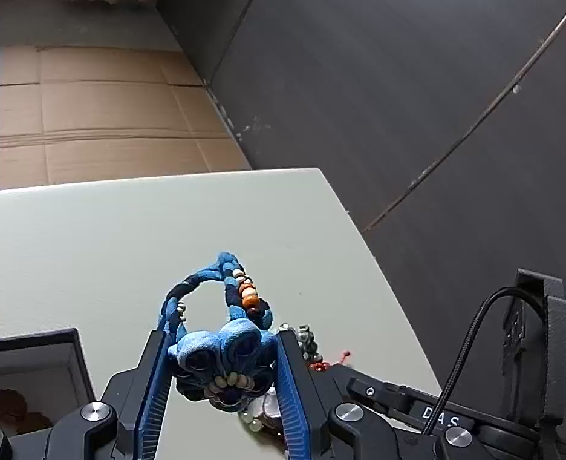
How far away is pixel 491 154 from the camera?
0.563 metres

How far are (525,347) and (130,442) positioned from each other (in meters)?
0.193

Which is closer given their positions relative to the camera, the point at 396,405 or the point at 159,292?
the point at 396,405

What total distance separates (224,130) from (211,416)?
3.319 feet

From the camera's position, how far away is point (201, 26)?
3.880 feet

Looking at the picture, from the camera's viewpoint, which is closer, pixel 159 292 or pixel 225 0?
pixel 159 292

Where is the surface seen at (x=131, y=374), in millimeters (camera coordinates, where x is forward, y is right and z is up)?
(87, -39, -39)

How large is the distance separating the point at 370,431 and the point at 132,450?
0.052 m

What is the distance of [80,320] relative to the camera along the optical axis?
19.2 centimetres

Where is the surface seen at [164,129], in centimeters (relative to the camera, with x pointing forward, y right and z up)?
(98.6, -32.5, 28.7)

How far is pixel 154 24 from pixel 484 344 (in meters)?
1.590

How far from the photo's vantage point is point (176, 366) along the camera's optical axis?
0.103 meters

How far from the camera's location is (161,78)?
3.696ft

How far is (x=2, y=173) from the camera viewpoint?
64.9 cm

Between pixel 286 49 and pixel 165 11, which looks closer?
pixel 286 49

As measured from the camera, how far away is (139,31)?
1.256 metres

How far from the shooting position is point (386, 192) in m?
0.741

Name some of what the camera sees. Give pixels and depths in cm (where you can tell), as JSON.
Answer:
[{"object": "white table", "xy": [23, 271], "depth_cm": 18.6}, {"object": "blue braided bracelet", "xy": [219, 344]}]
